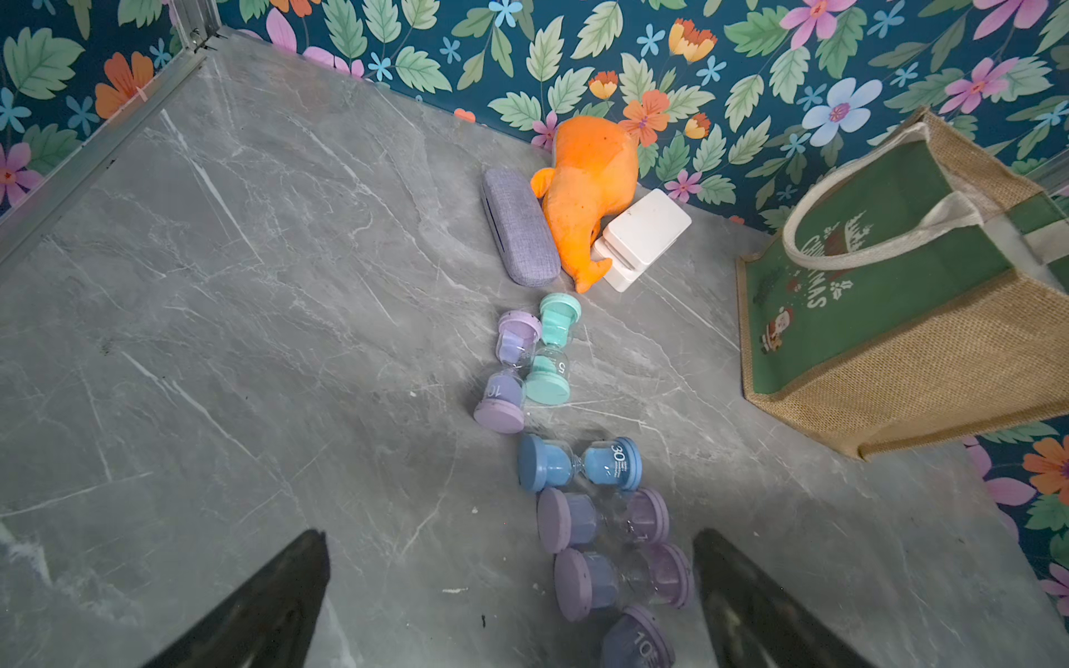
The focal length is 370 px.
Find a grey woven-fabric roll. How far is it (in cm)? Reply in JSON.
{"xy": [521, 232], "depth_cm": 40.5}
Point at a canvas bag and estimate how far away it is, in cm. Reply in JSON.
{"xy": [903, 302], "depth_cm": 32.8}
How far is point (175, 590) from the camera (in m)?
0.22
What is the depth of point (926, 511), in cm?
46.6
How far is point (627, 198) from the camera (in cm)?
48.1
